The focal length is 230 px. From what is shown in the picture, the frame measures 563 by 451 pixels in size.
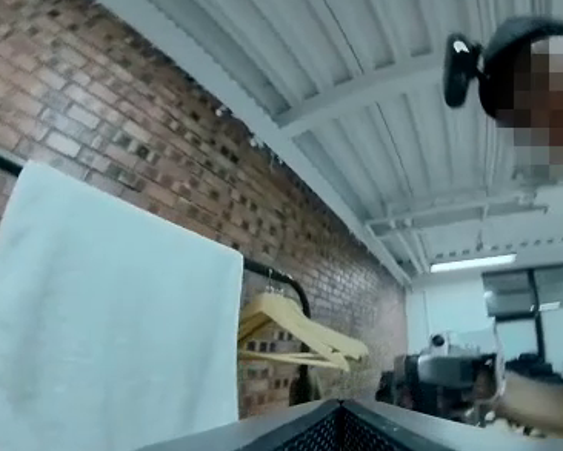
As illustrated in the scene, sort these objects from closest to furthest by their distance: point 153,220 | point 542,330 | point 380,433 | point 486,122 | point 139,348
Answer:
point 380,433
point 139,348
point 153,220
point 486,122
point 542,330

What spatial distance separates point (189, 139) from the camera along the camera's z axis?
1.008m

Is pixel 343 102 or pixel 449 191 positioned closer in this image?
pixel 343 102

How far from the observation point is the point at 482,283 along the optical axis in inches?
107.07

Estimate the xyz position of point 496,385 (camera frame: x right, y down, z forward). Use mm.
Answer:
(225, 161, 140)

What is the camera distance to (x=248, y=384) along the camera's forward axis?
851mm

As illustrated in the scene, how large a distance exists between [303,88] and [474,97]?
3.791ft

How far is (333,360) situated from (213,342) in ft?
0.762

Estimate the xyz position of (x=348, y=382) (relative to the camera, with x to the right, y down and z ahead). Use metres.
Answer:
(0.470, 1.174, 1.431)

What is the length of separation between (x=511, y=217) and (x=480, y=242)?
1.699ft

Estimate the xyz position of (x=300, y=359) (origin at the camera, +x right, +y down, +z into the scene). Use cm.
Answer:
(3.3, 28.9, 45.1)

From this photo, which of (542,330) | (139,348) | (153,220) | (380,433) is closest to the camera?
(380,433)

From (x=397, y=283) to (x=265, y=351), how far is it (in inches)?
119.68

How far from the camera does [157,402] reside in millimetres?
283

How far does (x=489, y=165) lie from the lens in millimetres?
1618

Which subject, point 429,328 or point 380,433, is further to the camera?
point 429,328

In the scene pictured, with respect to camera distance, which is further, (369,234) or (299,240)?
(369,234)

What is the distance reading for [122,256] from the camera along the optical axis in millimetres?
335

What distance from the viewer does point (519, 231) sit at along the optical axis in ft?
7.622

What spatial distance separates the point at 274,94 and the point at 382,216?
5.910 ft

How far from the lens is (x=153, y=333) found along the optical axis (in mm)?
327

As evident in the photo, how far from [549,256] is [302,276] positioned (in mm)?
4245

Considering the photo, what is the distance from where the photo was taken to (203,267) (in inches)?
17.10
